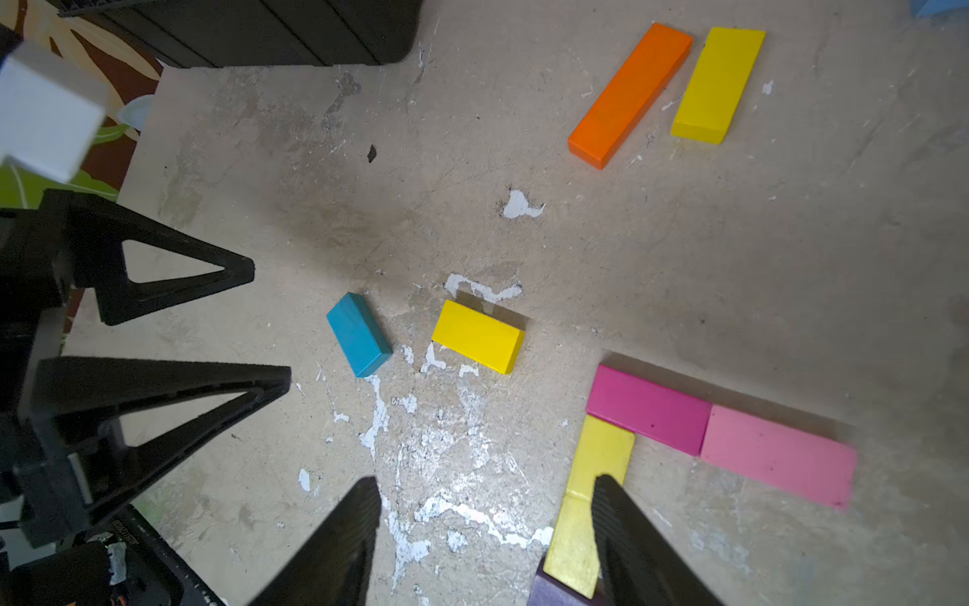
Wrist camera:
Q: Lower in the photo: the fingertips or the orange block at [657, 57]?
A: the fingertips
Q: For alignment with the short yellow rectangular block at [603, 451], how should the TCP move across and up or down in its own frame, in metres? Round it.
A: 0.07 m right, 0.07 m down
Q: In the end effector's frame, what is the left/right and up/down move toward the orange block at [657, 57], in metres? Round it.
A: 0.11 m right, 0.12 m up
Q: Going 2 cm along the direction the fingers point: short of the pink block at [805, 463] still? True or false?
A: true
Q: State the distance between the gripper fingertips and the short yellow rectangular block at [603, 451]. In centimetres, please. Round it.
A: roughly 13 cm
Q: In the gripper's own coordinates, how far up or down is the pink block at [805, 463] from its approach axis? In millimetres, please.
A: 52 mm down
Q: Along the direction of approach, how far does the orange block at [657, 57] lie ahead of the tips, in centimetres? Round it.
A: roughly 20 cm
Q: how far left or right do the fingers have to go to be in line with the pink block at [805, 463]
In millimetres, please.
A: 157 mm right
